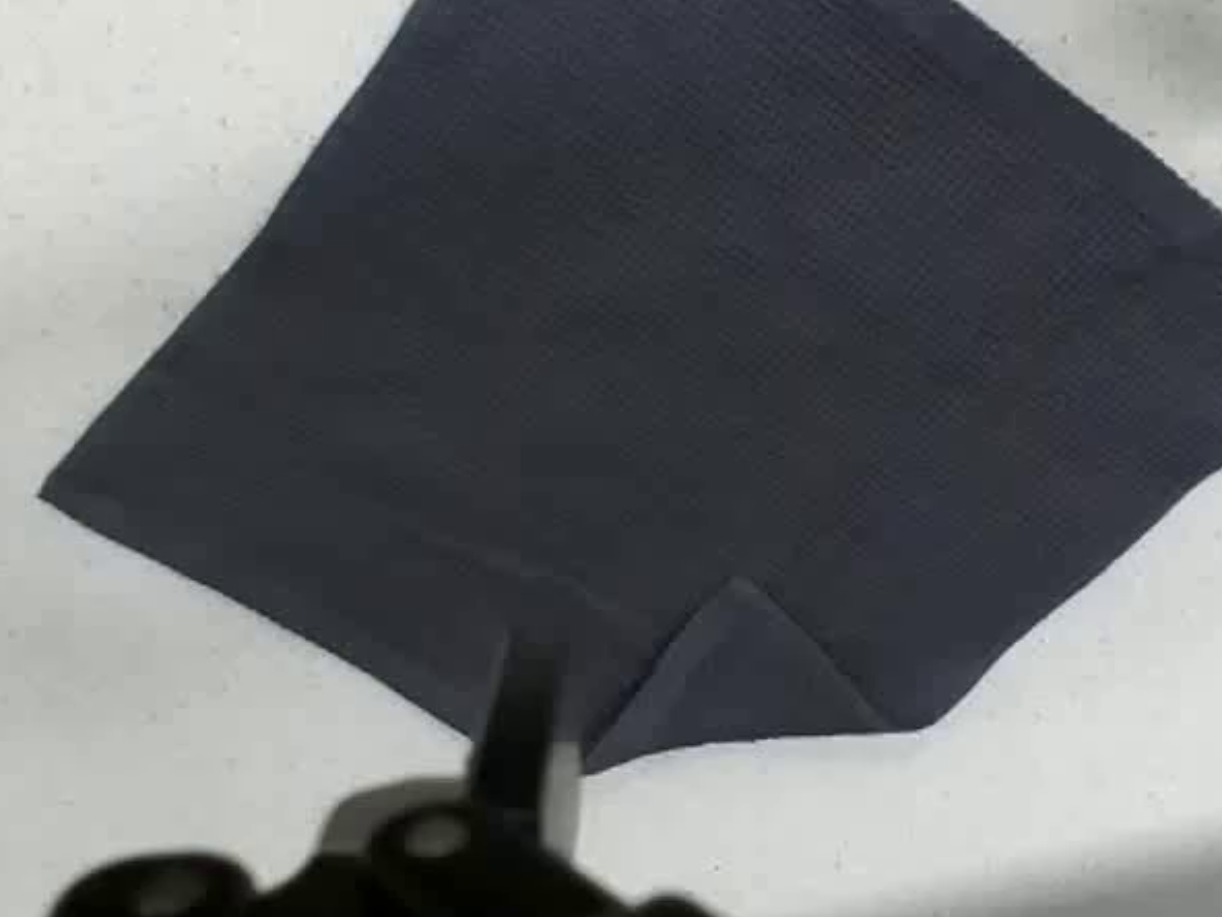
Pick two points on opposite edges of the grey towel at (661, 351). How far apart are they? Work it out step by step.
True span ≈ 33.2 cm
Edge pixels: (335, 124), (1041, 617)
Span in pixels = sqrt((1041 - 335)^2 + (617 - 124)^2) = 861 px
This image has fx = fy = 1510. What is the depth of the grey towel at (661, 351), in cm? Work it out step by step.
Distance = focal length * true span / span in pixels = 1510 * 33.2 / 861 = 58.2 cm
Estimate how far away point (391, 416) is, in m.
0.57
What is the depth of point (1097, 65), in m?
0.51
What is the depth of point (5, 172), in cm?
52.1
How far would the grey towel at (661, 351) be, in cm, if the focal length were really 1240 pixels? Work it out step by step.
Distance = focal length * true span / span in pixels = 1240 * 33.2 / 861 = 47.8 cm
